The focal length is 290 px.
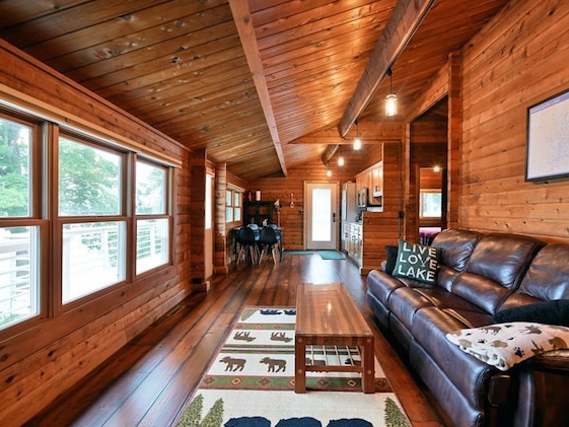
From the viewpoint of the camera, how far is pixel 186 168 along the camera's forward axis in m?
4.07

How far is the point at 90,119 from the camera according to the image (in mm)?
2127

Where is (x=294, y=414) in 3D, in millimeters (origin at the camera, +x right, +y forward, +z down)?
(63, 1658, 1159)

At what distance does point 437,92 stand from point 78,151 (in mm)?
4249

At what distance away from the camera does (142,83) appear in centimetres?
221

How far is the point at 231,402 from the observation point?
179 cm

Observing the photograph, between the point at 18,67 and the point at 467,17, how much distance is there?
11.9ft

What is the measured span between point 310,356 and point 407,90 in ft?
13.5

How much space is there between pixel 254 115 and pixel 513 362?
3.29m

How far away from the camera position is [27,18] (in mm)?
1431

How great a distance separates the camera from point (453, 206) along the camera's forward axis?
11.6 ft

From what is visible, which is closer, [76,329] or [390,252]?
[76,329]

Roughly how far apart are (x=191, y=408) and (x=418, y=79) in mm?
4599

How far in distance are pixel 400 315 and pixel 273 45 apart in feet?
7.97

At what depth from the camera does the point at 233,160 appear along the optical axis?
562 centimetres

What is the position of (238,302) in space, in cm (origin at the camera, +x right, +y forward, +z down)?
(-58, 375, 116)

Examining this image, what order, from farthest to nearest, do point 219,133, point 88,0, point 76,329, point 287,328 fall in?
point 219,133
point 287,328
point 76,329
point 88,0

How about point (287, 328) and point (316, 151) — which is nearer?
point (287, 328)

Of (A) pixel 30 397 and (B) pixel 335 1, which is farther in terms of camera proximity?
(B) pixel 335 1

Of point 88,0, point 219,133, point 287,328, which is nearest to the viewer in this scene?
point 88,0

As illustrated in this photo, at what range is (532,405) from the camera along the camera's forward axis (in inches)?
45.3

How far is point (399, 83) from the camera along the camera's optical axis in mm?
4087

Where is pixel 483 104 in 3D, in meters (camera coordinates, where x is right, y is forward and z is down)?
(2.15, 3.00, -1.17)
